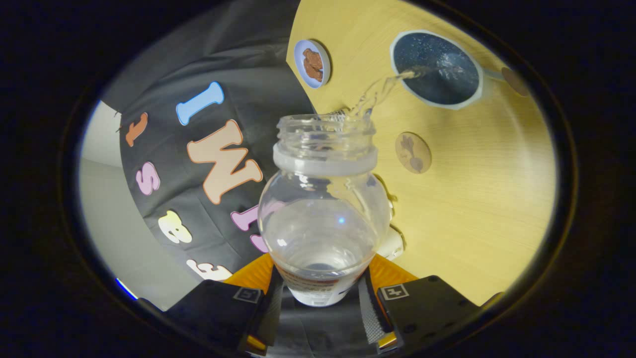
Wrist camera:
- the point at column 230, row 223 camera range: 72.8cm
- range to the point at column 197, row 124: 58.9cm
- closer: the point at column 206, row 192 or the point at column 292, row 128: the point at column 292, row 128
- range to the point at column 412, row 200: 34.7cm
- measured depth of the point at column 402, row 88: 20.0cm
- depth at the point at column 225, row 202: 70.3cm
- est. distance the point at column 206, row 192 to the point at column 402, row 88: 88.7cm
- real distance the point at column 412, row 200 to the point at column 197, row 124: 97.0cm
